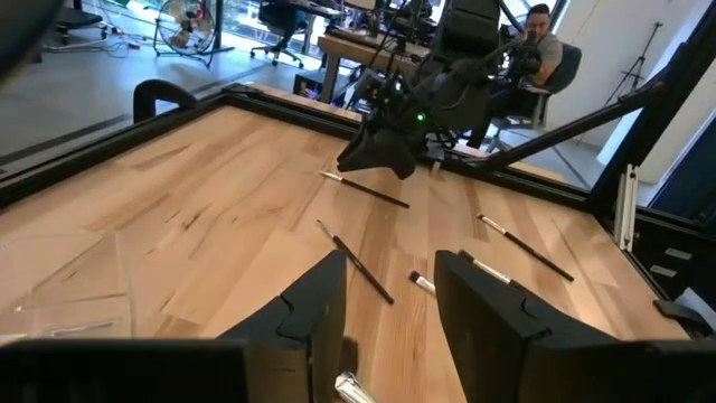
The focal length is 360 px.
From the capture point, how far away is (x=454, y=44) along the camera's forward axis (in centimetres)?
44.3

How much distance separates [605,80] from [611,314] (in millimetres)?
4001

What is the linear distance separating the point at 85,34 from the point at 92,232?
4282mm

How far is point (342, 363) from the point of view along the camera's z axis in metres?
0.28

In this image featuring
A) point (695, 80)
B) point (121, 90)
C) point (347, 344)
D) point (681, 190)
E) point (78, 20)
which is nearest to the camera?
point (347, 344)

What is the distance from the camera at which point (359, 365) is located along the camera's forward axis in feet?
0.92

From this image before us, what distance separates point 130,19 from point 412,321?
187.97 inches

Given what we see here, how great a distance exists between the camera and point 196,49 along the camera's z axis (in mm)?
3654

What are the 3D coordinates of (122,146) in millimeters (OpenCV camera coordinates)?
(-303, -75, 457)

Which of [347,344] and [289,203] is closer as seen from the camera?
[347,344]

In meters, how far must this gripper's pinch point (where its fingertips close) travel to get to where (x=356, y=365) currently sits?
0.20

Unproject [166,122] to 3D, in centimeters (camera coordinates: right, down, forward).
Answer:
(-28.7, -12.2, 53.3)

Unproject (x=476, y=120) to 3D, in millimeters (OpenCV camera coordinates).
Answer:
(129, -95, 404)

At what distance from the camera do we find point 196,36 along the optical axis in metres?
3.61

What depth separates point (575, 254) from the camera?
0.52 m

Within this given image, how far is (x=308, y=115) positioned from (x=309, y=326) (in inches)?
26.37

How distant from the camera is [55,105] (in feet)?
7.47

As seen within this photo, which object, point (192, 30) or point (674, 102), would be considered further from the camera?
point (192, 30)

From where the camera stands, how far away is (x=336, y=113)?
0.77 m

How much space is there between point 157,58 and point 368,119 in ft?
12.68

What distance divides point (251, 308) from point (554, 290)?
0.35 m

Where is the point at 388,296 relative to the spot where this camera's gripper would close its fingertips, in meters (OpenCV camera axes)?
(0.017, 0.069, 0.242)

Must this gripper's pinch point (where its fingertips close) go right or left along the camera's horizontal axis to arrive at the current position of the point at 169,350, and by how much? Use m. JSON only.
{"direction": "left", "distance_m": 0.029}

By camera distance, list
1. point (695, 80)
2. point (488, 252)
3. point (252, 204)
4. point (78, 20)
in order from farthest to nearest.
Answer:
point (78, 20), point (695, 80), point (488, 252), point (252, 204)

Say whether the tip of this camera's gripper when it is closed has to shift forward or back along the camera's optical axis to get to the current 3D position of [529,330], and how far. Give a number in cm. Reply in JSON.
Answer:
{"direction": "back", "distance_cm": 4.8}

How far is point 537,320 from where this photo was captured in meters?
0.07

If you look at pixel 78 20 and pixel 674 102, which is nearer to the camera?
pixel 674 102
